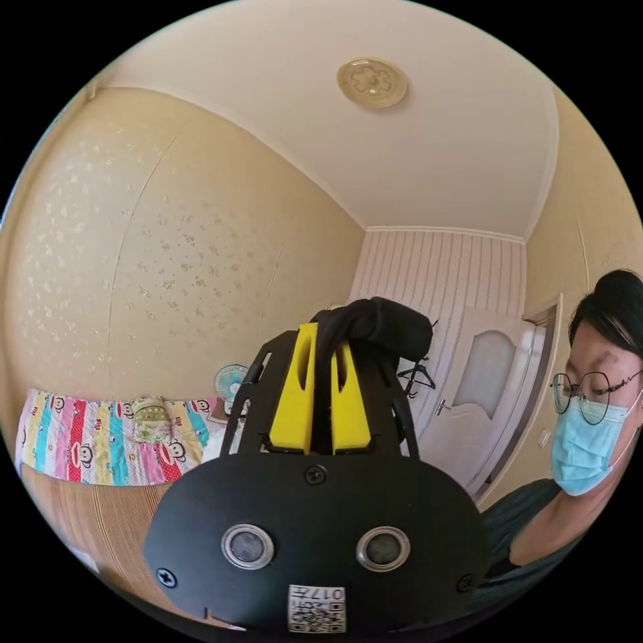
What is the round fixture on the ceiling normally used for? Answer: Lighting the room
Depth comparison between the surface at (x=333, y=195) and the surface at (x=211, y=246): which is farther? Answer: the surface at (x=333, y=195)
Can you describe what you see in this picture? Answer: A fisheye view of a room shows a gripper with yellow fingers holding something black, with a person in glasses and a face mask on the right and a colourful cartoon-patterned fabric on the left.
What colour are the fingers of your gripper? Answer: They are yellow.
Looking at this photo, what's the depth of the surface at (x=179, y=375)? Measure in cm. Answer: 135 cm
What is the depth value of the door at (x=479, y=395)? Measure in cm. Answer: 173 cm
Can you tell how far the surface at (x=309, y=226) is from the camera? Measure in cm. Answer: 201 cm
